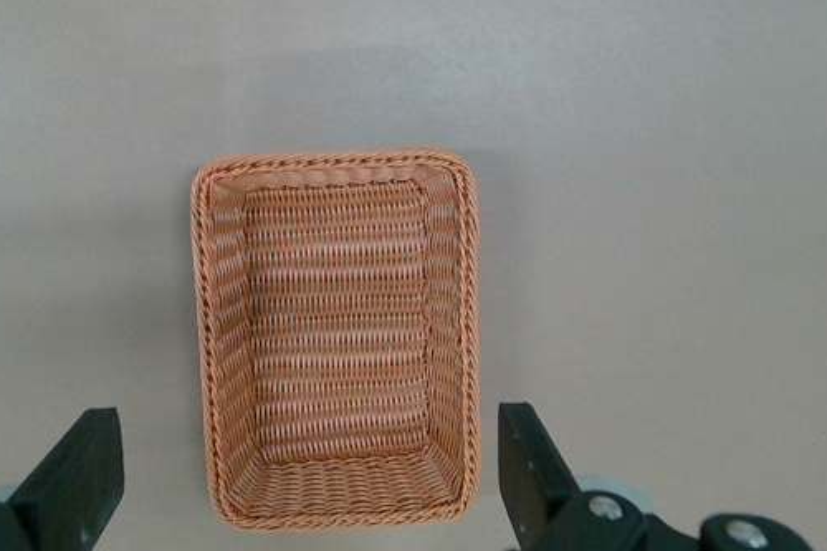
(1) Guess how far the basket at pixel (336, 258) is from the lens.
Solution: 60.1 centimeters or so.
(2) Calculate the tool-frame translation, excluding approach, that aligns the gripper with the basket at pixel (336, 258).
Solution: You'd move 0.1 centimeters to the left and 6.2 centimeters down.
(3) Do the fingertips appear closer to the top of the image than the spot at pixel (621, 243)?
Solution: No.
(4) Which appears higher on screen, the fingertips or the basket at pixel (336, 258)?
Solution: The basket at pixel (336, 258) is higher in the frame.
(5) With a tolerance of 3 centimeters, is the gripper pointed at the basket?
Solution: no
